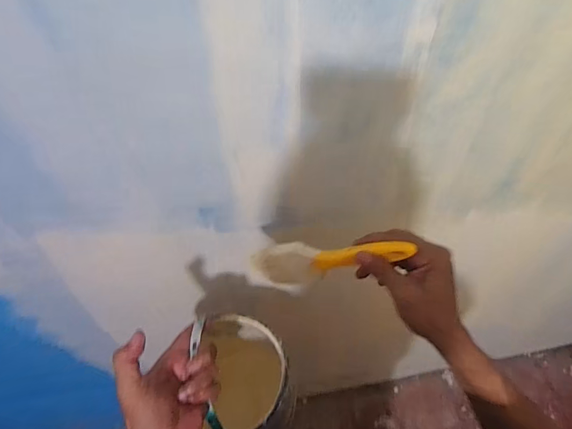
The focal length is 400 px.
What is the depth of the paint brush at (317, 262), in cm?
43.9
